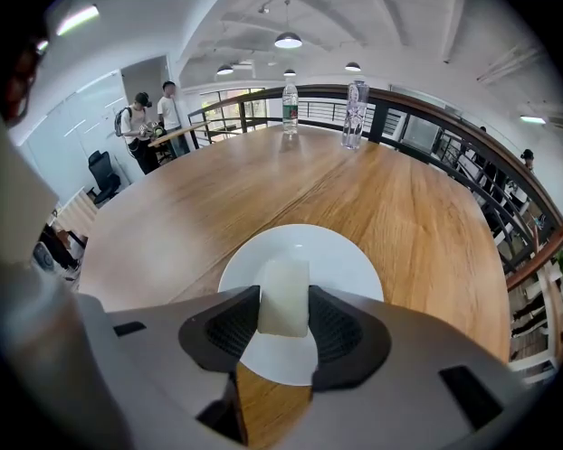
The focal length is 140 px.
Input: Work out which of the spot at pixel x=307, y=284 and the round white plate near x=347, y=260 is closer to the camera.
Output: Comparing the spot at pixel x=307, y=284 with the round white plate near x=347, y=260, the nearer to the camera is the spot at pixel x=307, y=284.
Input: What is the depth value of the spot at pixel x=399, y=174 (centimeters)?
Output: In camera coordinates, the spot at pixel x=399, y=174 has a depth of 26.4cm.
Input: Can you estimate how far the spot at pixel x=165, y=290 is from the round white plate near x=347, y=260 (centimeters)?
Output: The distance from the round white plate near x=347, y=260 to the spot at pixel x=165, y=290 is 20.8cm.
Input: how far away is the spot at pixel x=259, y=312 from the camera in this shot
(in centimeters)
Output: The distance from the camera to the spot at pixel x=259, y=312 is 9.2cm.
